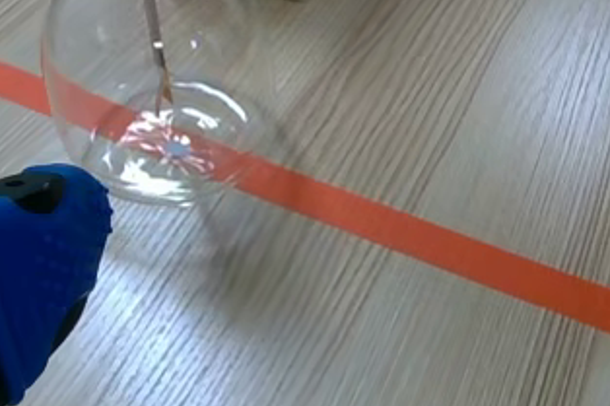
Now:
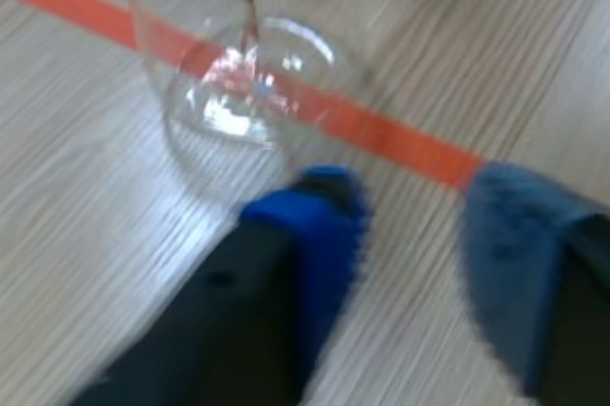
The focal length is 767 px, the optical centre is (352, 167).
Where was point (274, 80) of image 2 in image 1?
[190, 141]
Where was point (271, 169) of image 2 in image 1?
[187, 228]
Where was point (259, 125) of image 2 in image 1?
[175, 185]
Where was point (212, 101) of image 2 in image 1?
[129, 164]
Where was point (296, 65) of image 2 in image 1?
[210, 125]
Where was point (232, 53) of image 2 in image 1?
[147, 116]
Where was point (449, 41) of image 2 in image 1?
[358, 98]
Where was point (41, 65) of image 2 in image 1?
out of view
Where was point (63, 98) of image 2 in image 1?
out of view
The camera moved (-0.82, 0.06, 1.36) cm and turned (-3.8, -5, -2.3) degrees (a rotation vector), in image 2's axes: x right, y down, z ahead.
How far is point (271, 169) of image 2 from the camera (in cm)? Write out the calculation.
In image 1: (187, 228)
Lens distortion: small
With the camera's turn undone = (187, 228) rotated by (3.8, 5, 2.3) degrees = (255, 171)
Parallax in x = 255 - 271 = -16 px
Pixels from centre = 255 - 352 = -97 px
Depth = (focal length × move right - pixels from centre × move ahead) / parallax = (767 × (-0.82) - (-97) × 1.36) / (-16) = (-628.94 - (-131.92)) / (-16) = -497.02 / (-16) = 31.1 cm
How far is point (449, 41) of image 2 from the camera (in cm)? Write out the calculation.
In image 1: (358, 98)
Lens distortion: small
With the camera's turn undone = (358, 98) rotated by (3.8, 5, 2.3) degrees = (429, 48)
Parallax in x = 429 - 449 = -20 px
Pixels from centre = 429 - 352 = 77 px
Depth = (focal length × move right - pixels from centre × move ahead) / parallax = (767 × (-0.82) - 77 × 1.36) / (-20) = (-628.94 - 104.72) / (-20) = -733.66 / (-20) = 36.7 cm
